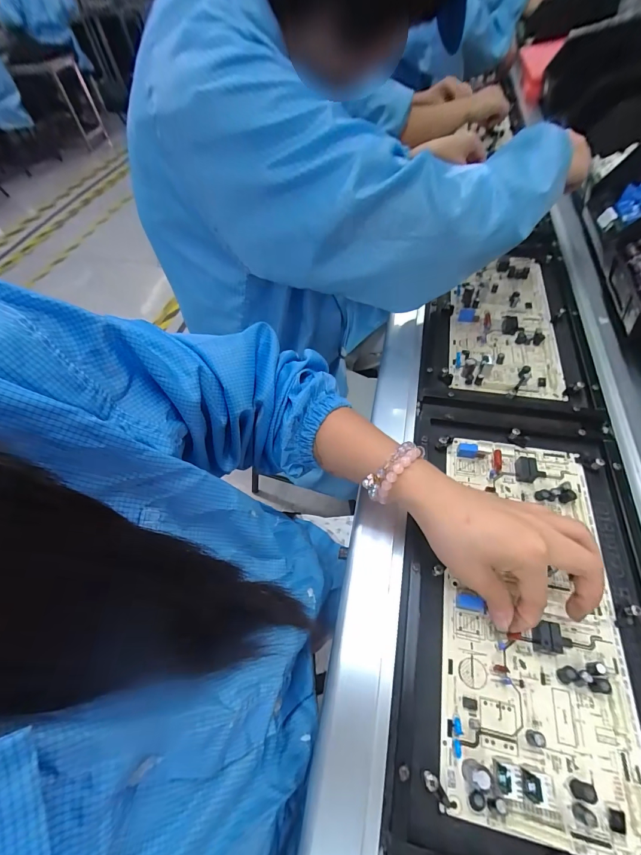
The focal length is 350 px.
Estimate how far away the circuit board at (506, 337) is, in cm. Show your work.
Opposite edges: (505, 257), (505, 395)
Real span ≈ 18.8 cm
Apparent span = 395 − 257 = 138 px
Depth = focal length × real span / apparent span = 350 × 18.8 / 138 = 47.7 cm
